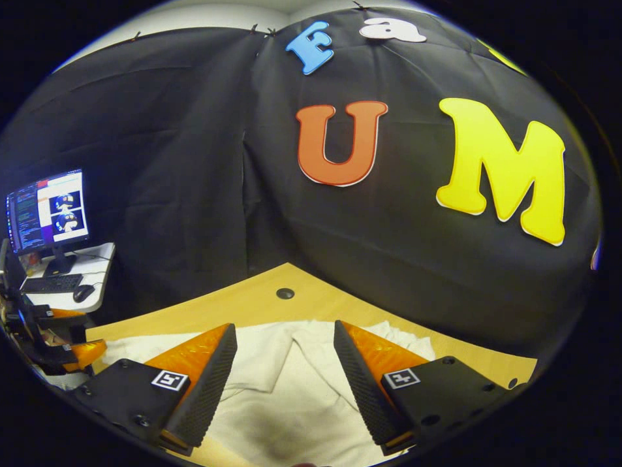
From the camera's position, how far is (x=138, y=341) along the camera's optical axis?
306mm

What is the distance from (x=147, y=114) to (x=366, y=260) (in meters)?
1.112

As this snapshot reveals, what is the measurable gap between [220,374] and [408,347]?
0.470m

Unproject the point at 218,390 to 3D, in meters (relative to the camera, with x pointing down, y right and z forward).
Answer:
(0.099, -0.047, 0.075)

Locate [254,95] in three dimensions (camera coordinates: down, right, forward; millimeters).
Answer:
(-660, -209, 670)

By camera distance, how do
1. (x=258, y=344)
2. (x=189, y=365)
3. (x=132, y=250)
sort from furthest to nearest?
(x=132, y=250), (x=258, y=344), (x=189, y=365)

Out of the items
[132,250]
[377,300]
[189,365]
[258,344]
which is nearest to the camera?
[189,365]

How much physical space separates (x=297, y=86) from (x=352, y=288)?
798mm

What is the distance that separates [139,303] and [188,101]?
3.744 feet

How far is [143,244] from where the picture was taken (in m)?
0.754

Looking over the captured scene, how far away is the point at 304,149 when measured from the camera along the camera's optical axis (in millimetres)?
629

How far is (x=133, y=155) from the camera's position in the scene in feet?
2.032

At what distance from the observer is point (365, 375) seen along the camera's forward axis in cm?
7.7

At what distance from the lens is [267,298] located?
0.579 m

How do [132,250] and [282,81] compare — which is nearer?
[282,81]

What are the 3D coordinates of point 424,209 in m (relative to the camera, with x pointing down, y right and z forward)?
(-0.063, 0.269, 0.439)

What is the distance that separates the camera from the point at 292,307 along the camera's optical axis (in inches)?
21.73

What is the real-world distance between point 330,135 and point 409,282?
0.510 meters

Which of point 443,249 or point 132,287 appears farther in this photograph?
point 132,287

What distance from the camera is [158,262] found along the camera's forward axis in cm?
80.6

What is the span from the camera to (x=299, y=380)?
1.011ft

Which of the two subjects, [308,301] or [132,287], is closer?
[308,301]

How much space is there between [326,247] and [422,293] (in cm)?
33.3
